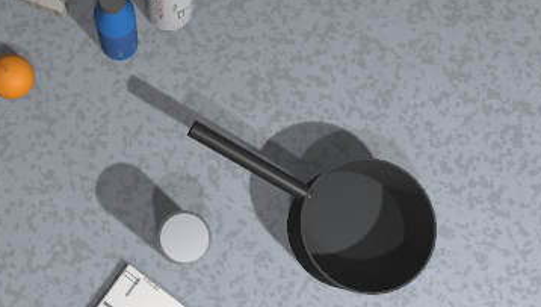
Measured in 3D, the distance from the pot at x=349, y=218 to point x=340, y=274 is 78 millimetres.
In the real scene, point x=11, y=61 and point x=419, y=213 are separated by 579 millimetres, point to point.
Point x=188, y=17 is at a depth of 894 millimetres.
